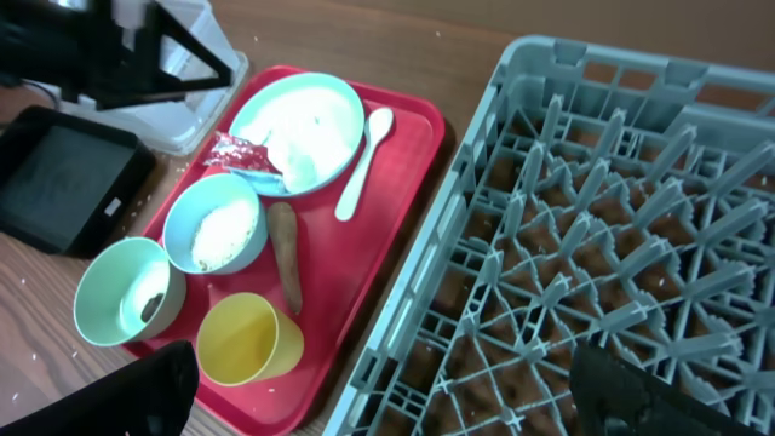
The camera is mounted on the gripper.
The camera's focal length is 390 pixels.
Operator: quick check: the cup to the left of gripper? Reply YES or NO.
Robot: YES.
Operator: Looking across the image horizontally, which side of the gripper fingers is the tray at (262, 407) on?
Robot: Left.
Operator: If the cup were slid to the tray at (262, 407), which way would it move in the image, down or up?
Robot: Down.
